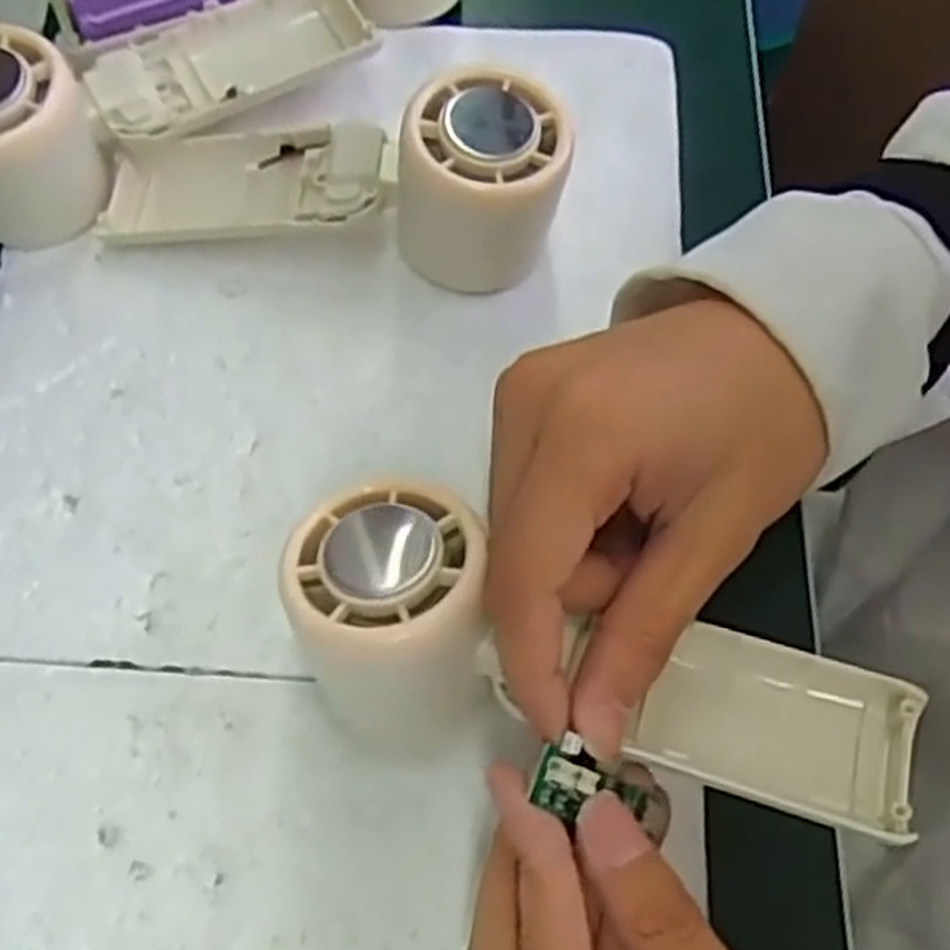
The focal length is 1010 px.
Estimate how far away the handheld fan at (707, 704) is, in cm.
28.1
